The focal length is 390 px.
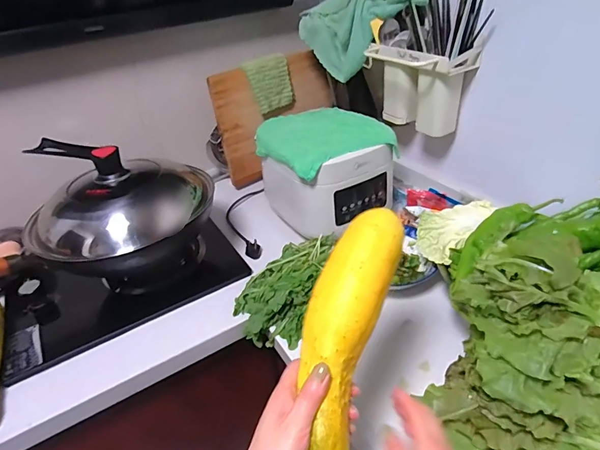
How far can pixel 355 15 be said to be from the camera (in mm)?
823

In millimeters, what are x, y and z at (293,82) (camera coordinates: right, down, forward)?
(-15, -362, 1005)

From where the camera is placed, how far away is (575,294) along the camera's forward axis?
0.438 metres

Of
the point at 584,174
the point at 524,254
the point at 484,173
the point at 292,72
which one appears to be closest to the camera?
the point at 524,254

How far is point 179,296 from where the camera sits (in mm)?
773

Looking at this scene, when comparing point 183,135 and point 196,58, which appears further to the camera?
point 183,135

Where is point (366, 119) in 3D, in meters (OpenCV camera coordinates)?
(0.138, -0.217, 0.815)

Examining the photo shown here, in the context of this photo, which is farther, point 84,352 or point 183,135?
point 183,135

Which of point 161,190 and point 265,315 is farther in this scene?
point 161,190

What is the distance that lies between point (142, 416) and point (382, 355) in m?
0.438

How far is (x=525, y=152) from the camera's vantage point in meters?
0.842

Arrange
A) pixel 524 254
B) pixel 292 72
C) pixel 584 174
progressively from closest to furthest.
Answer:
pixel 524 254 < pixel 584 174 < pixel 292 72

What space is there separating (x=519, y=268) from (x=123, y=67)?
85.2cm

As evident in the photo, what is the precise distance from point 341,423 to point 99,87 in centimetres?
84.3

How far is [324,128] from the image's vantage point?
0.812 meters

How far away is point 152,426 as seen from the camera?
70.5cm

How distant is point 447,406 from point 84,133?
36.34 inches

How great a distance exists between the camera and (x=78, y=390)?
1.898 feet

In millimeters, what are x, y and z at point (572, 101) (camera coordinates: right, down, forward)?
(545, -248, 789)

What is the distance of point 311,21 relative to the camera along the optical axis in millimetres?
883

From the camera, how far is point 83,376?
1.956 ft

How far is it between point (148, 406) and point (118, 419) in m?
0.052

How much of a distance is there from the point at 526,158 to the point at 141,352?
2.762ft
